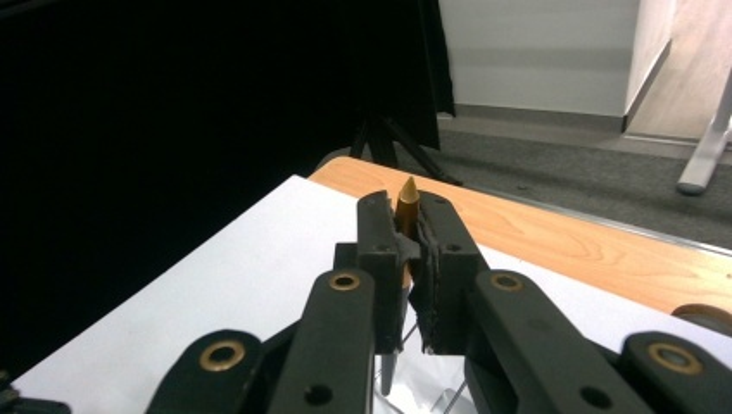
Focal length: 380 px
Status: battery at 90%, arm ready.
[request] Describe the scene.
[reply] A black gripper holds a pointed gold-colored object above a table partly covered by a white sheet. Dark fabric hangs on the left, and a grey carpet and pale wall are visible in the background.
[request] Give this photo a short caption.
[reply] Gripper holding a pointed gold item
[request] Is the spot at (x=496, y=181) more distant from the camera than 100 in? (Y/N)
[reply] N.
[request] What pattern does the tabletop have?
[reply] Light wood grain
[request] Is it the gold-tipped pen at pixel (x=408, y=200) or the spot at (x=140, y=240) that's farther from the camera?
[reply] I'd go with the spot at (x=140, y=240).
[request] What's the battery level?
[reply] 90%
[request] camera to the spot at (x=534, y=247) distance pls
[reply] Roughly 16.4 in from the viewpoint.
